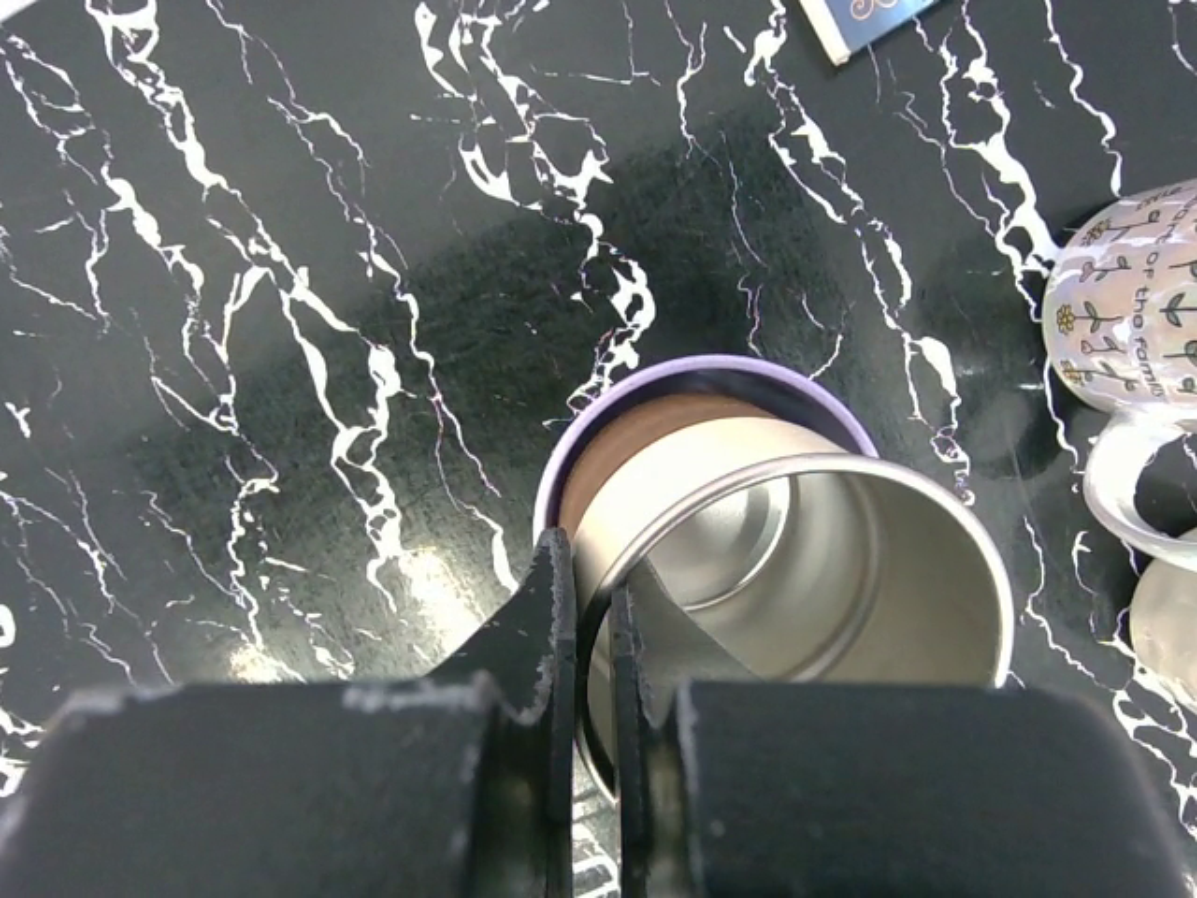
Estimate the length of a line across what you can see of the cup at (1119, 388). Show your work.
Actual size ≈ 12.1 cm
Opposite edges: (1119, 201), (1119, 535)
Size in pixels = 535 − 201 = 334 px
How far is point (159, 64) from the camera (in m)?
0.28
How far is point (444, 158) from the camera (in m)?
0.29
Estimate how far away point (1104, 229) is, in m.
0.26
